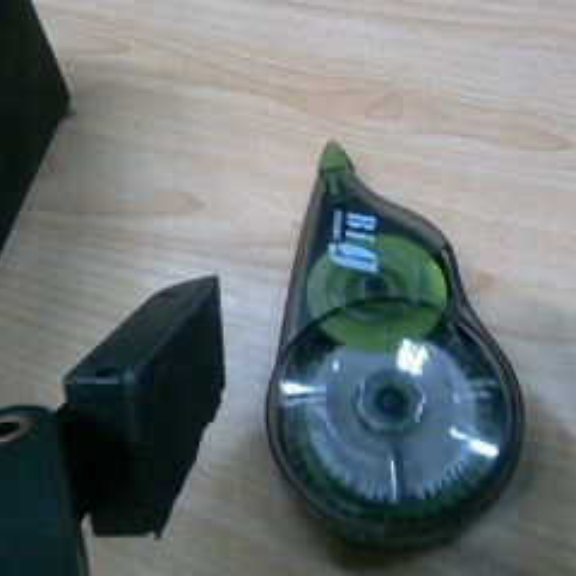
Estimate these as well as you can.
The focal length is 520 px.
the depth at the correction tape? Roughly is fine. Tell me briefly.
The depth is 98 mm.
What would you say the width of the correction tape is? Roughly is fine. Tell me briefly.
Approximately 48 mm.
